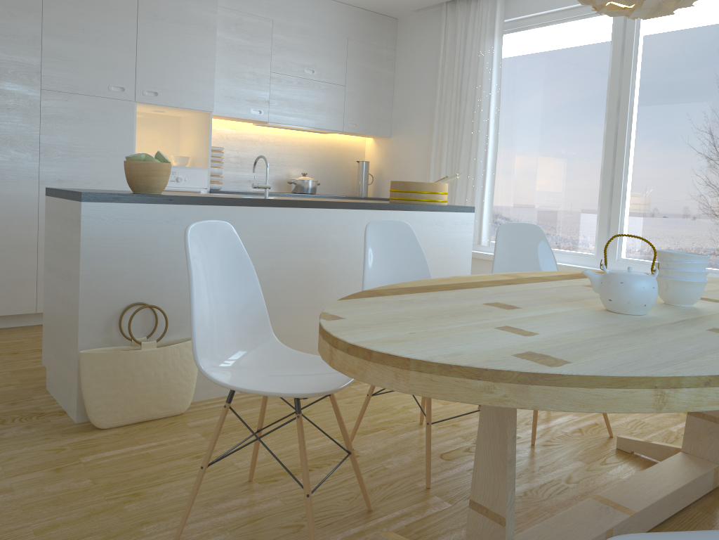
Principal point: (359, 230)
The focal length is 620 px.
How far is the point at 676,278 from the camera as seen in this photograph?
181cm

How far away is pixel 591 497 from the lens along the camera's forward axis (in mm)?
1953

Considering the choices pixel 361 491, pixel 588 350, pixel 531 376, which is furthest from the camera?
pixel 361 491

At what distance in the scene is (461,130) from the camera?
5.33 meters

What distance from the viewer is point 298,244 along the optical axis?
317 centimetres

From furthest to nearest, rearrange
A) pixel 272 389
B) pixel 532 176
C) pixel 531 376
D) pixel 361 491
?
pixel 532 176 > pixel 361 491 > pixel 272 389 > pixel 531 376

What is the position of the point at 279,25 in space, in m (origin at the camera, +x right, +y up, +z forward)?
(-0.68, 1.73, 5.26)

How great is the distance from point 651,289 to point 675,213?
2.85m

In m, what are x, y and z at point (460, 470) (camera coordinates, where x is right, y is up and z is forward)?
(0.37, -0.89, 2.31)

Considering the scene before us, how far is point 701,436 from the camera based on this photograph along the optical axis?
2.30 meters

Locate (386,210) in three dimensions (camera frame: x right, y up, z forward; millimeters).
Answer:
(153, 114, 3528)

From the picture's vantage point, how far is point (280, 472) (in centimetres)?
222

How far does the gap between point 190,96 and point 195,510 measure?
3.35 metres

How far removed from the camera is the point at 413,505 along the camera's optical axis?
2.03m

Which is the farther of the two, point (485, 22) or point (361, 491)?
point (485, 22)

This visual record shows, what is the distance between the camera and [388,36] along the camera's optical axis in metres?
6.03

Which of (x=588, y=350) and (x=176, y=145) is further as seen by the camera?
(x=176, y=145)

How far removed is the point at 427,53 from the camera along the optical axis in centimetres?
577

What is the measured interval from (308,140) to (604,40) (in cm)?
277

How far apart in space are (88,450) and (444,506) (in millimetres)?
1316

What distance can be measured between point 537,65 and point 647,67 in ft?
2.97

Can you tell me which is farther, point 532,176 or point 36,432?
point 532,176

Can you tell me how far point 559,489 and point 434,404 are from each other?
89cm
